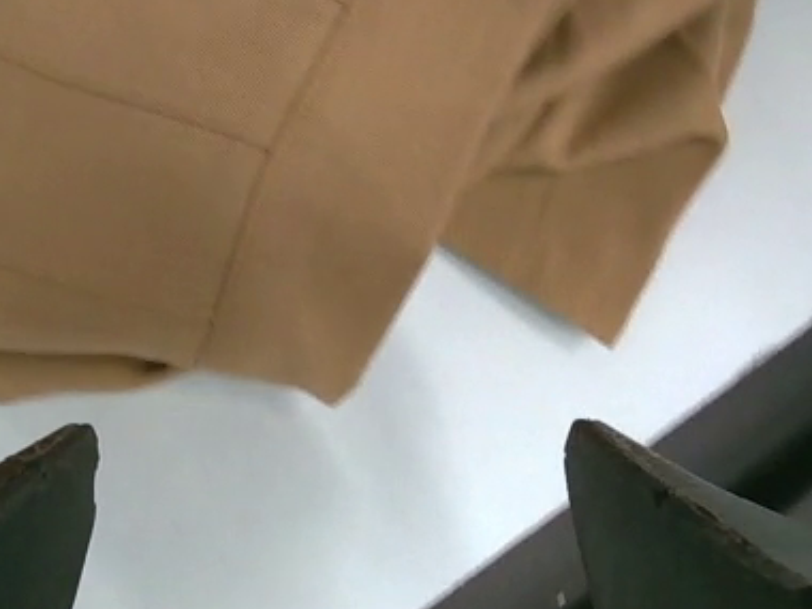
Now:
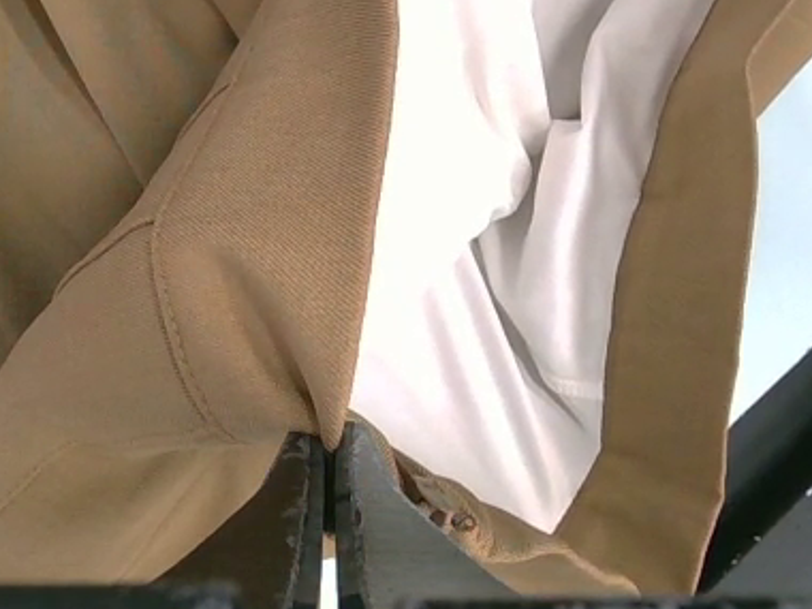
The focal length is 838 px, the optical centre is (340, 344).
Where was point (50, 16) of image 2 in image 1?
out of view
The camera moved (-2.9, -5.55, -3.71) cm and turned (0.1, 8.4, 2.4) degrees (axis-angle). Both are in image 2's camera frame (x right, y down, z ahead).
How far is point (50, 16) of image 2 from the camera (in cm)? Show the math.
Same point in image 1: out of view, so can't triangulate
Depth ≈ 21.3 cm
